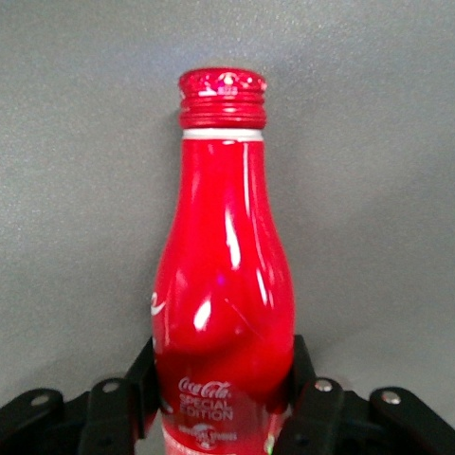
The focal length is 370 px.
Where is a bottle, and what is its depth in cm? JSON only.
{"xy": [223, 298], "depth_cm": 10.7}
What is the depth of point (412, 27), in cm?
14.2
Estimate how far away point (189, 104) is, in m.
0.11
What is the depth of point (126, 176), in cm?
14.1
